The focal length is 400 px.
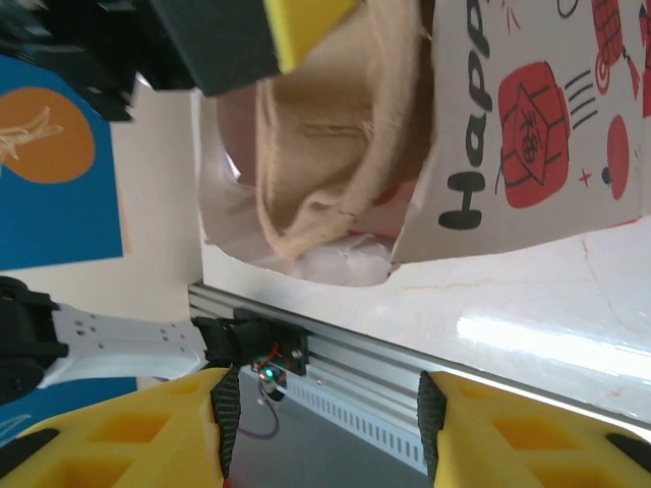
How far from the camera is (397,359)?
44.0 centimetres

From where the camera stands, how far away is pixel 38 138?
0.68m

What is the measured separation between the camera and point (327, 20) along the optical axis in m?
0.13

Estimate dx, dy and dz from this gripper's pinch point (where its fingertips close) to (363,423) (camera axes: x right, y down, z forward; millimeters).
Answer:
(48, 188, 398)

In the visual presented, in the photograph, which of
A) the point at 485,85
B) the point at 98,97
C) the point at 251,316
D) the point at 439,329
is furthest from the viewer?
the point at 251,316

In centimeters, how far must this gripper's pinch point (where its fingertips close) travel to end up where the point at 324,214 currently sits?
5.3

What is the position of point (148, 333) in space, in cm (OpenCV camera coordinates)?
(-19.7, 10.1, 44.7)

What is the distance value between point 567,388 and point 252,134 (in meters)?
0.31

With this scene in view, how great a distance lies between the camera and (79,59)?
0.399 ft

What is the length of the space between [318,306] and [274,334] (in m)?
0.11

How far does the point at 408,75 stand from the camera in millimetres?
99

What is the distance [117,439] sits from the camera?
0.225 ft

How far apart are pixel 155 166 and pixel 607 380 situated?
801mm

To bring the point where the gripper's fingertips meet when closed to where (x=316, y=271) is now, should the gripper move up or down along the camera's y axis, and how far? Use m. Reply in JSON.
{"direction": "up", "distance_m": 0.023}

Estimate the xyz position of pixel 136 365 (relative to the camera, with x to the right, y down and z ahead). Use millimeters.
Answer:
(-203, 132, 431)

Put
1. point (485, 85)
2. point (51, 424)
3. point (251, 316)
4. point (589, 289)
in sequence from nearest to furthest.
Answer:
point (51, 424)
point (485, 85)
point (589, 289)
point (251, 316)

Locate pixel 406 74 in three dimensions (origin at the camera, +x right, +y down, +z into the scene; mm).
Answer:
(21, -42, 99)

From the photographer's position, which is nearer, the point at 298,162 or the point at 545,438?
the point at 545,438

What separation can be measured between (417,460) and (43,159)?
74.3 centimetres

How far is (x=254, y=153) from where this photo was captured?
16.5cm

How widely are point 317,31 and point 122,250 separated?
759mm

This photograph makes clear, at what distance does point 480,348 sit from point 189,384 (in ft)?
1.10

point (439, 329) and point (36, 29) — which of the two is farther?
point (439, 329)

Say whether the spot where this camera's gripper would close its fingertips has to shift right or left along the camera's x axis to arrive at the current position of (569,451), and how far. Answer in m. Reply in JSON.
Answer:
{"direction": "right", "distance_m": 0.035}

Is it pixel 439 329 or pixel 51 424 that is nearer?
pixel 51 424

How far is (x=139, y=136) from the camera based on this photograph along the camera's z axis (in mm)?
789

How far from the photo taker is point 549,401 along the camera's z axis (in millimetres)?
321
